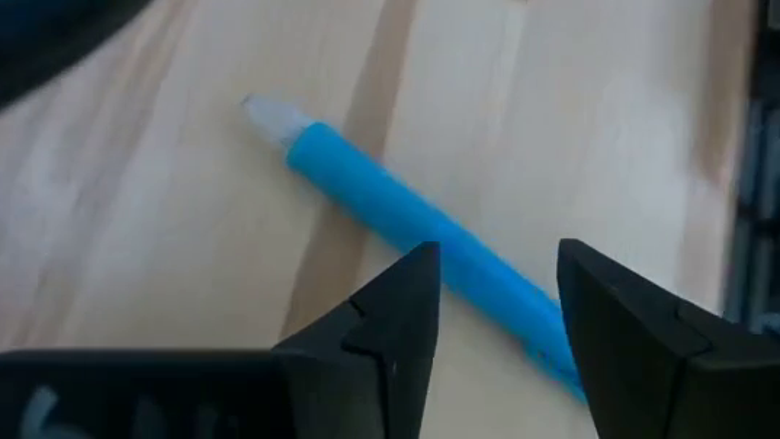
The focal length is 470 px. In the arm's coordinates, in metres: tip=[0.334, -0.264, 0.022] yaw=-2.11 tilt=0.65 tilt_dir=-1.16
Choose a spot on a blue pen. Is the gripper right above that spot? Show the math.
Blue pen: at (398, 207)
Going straight down, the gripper lands at: (470, 264)
Error right in the image ≈ -0.020 m
Error up in the image ≈ 0.015 m
Image right, in the arm's axes = (cos(yaw), sin(yaw)) = (cos(-2.11), sin(-2.11)) = (-0.513, -0.858)
Image up, in the arm's axes = (-sin(yaw), cos(yaw)) = (0.858, -0.513)
Move = error right × image right + error up × image up = -0.020 × (-0.513, -0.858) + 0.015 × (0.858, -0.513) = (0.023, 0.009) m
New position = tip + move = (0.334, -0.264) + (0.023, 0.009) = (0.357, -0.255) m
Length of the move = √(0.023² + 0.009²) = 0.025 m
Lined up (within 0.02 m)? 0.025 ≥ 0.02, so no
